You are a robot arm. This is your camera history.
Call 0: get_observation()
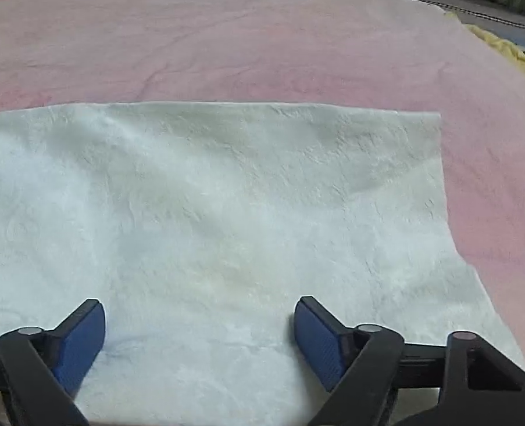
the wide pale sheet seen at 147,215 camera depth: 18.0 cm.
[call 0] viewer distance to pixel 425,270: 16.7 cm.
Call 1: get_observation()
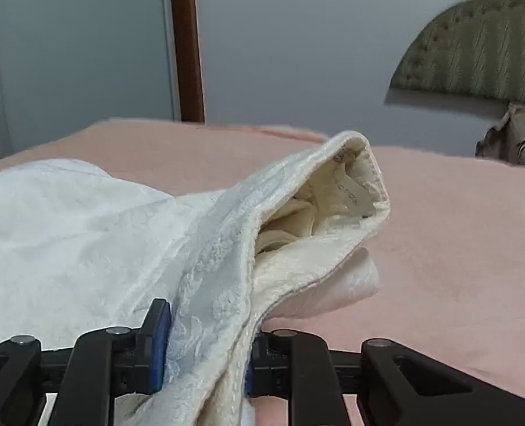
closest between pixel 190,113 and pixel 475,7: Pixel 475,7.
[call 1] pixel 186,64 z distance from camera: 155.8 cm.
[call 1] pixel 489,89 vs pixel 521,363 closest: Pixel 521,363.
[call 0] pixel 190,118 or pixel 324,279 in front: Pixel 324,279.
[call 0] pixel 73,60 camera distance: 34.6 cm.
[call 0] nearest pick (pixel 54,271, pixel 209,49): Pixel 54,271.
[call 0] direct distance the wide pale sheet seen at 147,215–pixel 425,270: 11.8 cm.
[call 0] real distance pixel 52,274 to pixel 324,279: 10.4 cm.
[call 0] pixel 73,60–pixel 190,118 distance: 20.5 cm.
